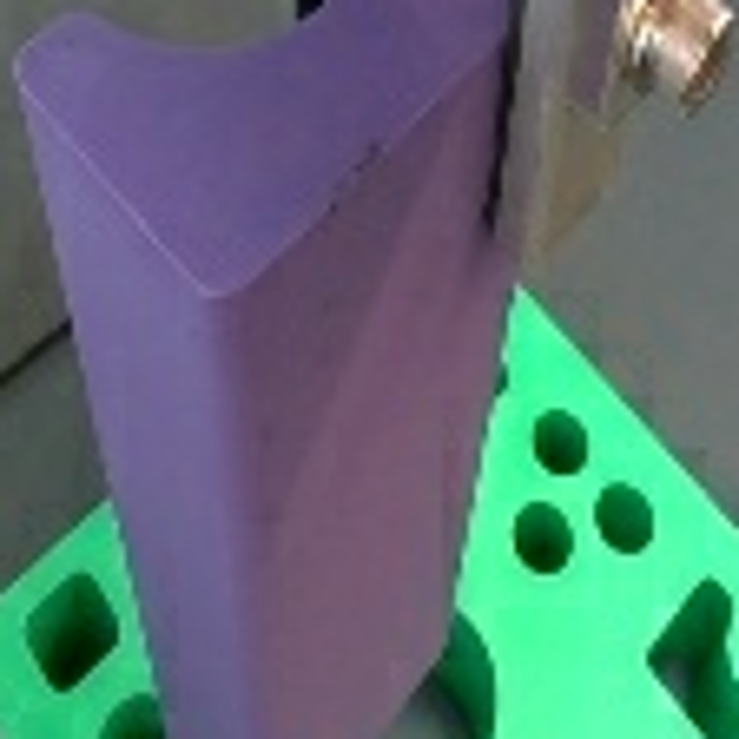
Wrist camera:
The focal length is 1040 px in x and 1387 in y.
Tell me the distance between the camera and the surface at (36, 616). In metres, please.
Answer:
It's about 0.354 m away.
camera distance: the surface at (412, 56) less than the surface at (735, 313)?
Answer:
yes
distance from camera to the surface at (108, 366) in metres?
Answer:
It's about 0.146 m away.
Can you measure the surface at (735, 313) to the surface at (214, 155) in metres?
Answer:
Somewhere around 0.408 m.
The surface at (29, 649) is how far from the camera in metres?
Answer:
Estimated at 0.348 m.
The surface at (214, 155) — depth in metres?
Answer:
The surface at (214, 155) sits about 0.120 m away.
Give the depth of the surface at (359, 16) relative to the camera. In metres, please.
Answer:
0.134 m, roughly.
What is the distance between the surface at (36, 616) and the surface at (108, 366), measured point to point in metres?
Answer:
Around 0.231 m.
